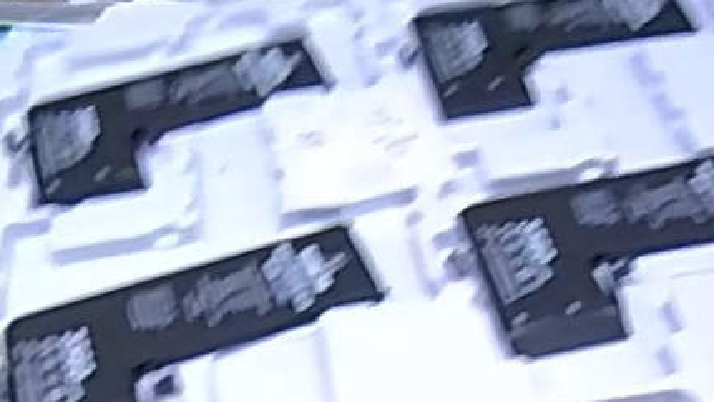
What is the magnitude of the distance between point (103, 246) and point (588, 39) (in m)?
0.175

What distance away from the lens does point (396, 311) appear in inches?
11.66

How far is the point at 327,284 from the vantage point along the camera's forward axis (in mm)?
305

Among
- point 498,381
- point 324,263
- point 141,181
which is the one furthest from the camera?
point 141,181

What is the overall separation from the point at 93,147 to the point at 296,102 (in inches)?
2.56

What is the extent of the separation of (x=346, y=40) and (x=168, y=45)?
64mm

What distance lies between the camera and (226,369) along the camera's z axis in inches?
11.30

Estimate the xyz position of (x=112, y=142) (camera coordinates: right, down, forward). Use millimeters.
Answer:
(-77, -19, 364)

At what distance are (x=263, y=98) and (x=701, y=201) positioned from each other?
0.474ft

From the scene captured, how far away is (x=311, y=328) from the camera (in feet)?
0.965

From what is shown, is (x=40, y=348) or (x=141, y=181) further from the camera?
(x=141, y=181)

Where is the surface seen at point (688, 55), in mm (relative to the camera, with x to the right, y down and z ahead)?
(111, -49, 371)

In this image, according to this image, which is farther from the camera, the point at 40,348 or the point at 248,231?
the point at 248,231

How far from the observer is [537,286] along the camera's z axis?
30.0 cm

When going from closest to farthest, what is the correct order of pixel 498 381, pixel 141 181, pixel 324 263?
pixel 498 381, pixel 324 263, pixel 141 181

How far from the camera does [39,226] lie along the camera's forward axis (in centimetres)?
33.1

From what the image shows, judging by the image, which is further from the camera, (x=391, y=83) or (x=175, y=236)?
(x=391, y=83)

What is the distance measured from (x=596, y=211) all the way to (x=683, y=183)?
0.030 m

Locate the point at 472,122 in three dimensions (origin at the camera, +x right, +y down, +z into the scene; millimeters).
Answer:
(37, -25, 356)

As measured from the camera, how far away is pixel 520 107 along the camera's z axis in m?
0.360

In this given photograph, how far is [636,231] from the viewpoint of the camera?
12.34 inches

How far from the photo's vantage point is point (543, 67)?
1.222 feet

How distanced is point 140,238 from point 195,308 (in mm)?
36
